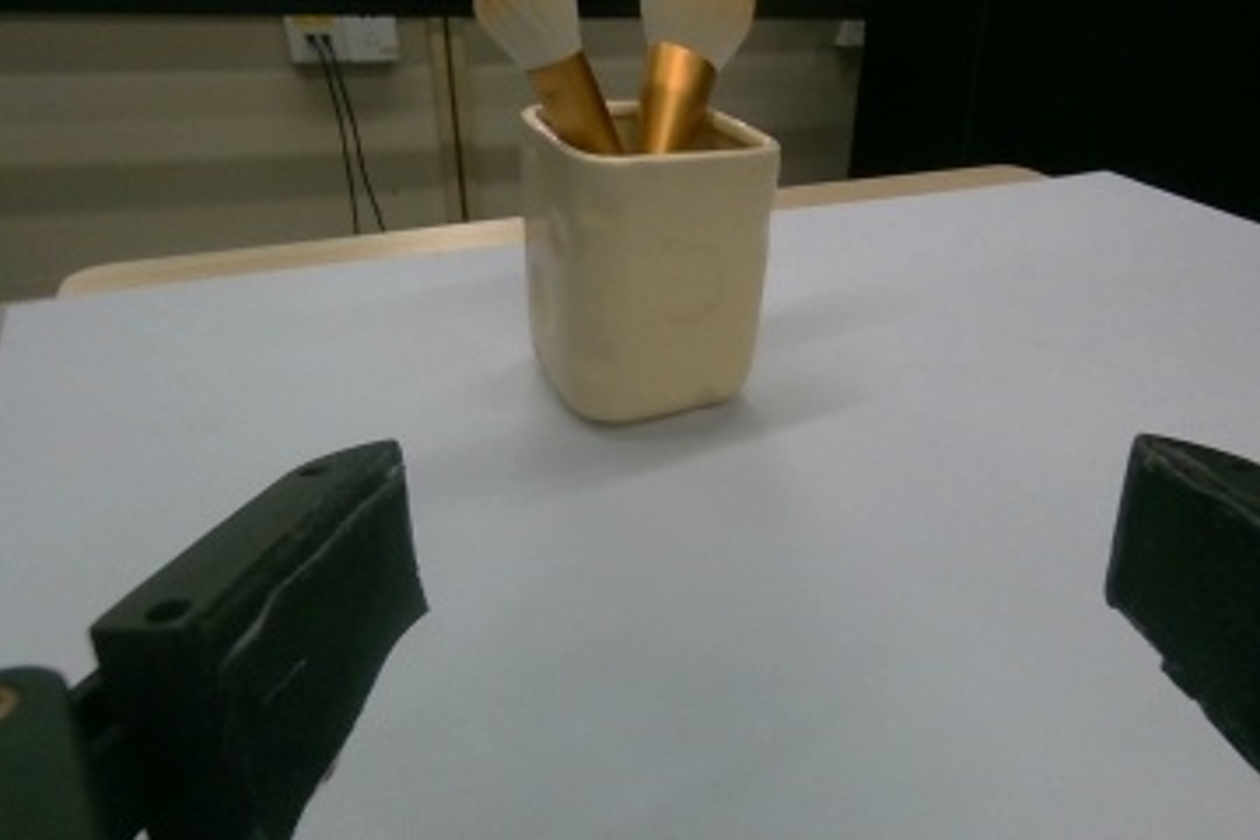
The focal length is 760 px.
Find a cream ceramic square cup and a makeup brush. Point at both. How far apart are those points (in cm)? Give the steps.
Cream ceramic square cup: pixel (645, 222), depth ≈ 25.8 cm
Makeup brush: pixel (568, 99), depth ≈ 24.8 cm
Gap in the image plane ≈ 4.5 cm
Depth gap = 25.8 - 24.8 = 1.0 cm
Distance = sqrt(gap in the image plane^2 + depth gap^2) = sqrt(4.5^2 + 1.0^2) = 4.6 cm
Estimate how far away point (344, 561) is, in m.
0.076
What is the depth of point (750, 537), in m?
0.263
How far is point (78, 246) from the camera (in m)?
1.217
